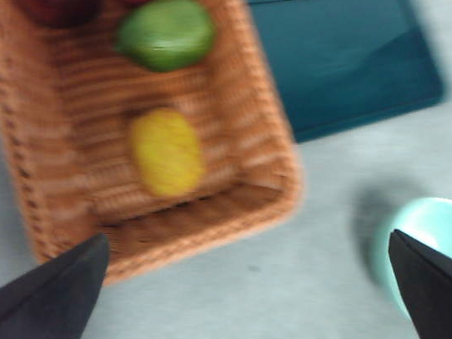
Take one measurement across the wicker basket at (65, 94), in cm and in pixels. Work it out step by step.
Physical size ~ 19.7 cm
Edges: (0, 129), (261, 56)
Size in pixels = sqrt((261 - 0)**2 + (129 - 56)**2) = 271 px
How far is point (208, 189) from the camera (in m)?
0.335
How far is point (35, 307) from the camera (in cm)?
8.8
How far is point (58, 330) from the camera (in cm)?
9.7
